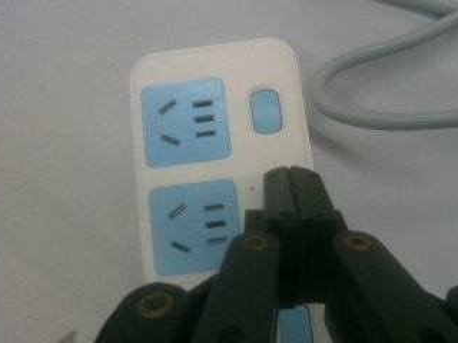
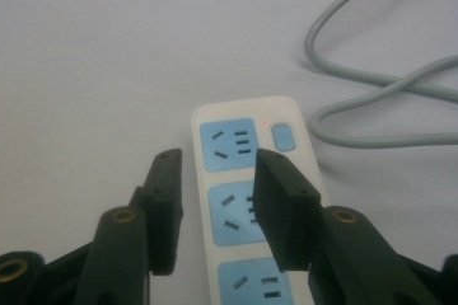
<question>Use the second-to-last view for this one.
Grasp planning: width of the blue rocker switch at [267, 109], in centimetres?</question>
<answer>approximately 1.1 centimetres</answer>
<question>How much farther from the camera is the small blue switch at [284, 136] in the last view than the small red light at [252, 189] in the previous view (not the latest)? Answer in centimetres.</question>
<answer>4.7 centimetres</answer>
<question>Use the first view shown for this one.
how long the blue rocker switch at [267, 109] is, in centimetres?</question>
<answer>approximately 1.8 centimetres</answer>
